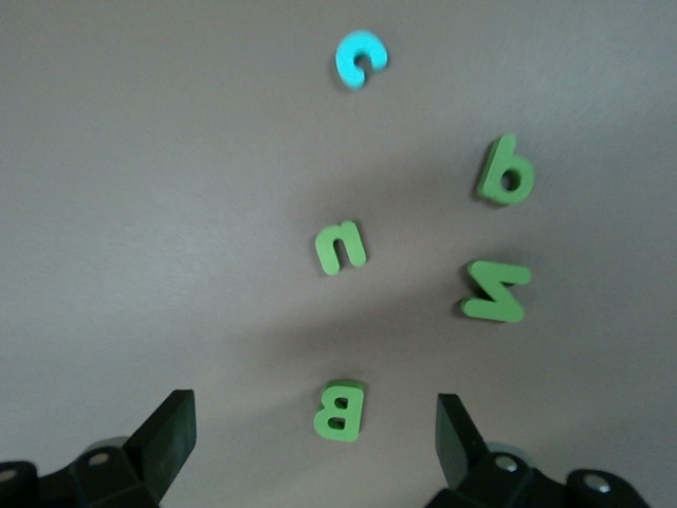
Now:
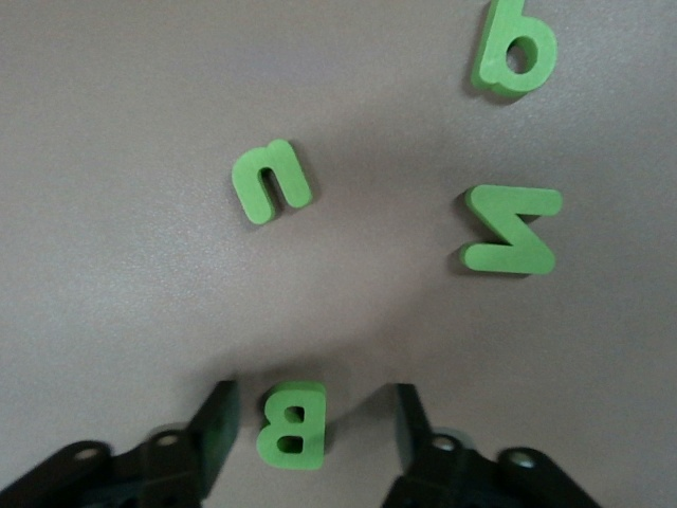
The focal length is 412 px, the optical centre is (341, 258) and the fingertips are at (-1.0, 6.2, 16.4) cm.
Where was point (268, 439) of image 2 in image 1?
[321, 418]
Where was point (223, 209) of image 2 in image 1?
[306, 262]
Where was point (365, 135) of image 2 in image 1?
[404, 221]
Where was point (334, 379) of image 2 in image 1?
[370, 380]
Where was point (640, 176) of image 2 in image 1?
[583, 263]
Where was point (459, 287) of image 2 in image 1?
[458, 325]
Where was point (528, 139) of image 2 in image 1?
[510, 233]
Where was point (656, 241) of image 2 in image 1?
[591, 306]
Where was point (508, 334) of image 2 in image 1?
[489, 360]
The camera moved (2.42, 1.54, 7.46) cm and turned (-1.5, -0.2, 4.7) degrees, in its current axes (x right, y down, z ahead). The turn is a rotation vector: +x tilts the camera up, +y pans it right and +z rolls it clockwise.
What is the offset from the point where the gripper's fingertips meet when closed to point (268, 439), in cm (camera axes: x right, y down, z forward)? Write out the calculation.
Same point in image 1: (321, 418)
Lens distortion: small
Without the rotation = (321, 418) rotated by (1.5, 0.2, -4.7) degrees = (335, 407)
Parallax in x = 335 − 268 = 67 px
Pixels from centre = 335 − 341 = -6 px
Depth = (focal length × move right − pixels from centre × move ahead) ÷ parallax = (412 × 2.42 − (-6) × 7.46) ÷ 67 = (997.04 − (-44.76)) ÷ 67 = 1041.8 ÷ 67 = 15.5 cm
Right of the camera = (x − centre x) × depth ÷ focal length = (268 − 341) × 15.5 ÷ 412 = -2.7 cm
Down from the camera = (y − centre y) × depth ÷ focal length = (439 − 258) × 15.5 ÷ 412 = 6.8 cm
From the fingertips = (right, down, depth) − fingertips = (-2.7, 6.8, 15.5) − (-1.0, 6.2, 16.4) = (-1.7, 0.6, -0.9) cm
Between the fingers? yes
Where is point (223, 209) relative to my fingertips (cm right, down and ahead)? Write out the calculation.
Same point in image 1: (306, 262)
Lens distortion: small
Without the rotation = (306, 262) rotated by (1.5, 0.2, -4.7) degrees = (307, 254)
Parallax in x = 307 − 223 = 84 px
Pixels from centre = 307 − 341 = -34 px
Depth = (focal length × move right − pixels from centre × move ahead) ÷ parallax = (412 × 2.42 − (-34) × 7.46) ÷ 84 = (997.04 − (-253.64)) ÷ 84 = 1250.68 ÷ 84 = 14.9 cm
Right of the camera = (x − centre x) × depth ÷ focal length = (223 − 341) × 14.9 ÷ 412 = -4.3 cm
Down from the camera = (y − centre y) × depth ÷ focal length = (209 − 258) × 14.9 ÷ 412 = -1.8 cm
From the fingertips = (right, down, depth) − fingertips = (-4.3, -1.8, 14.9) − (-1.0, 6.2, 16.4) = (-3.3, -8.0, -1.5) cm
Between the fingers? no
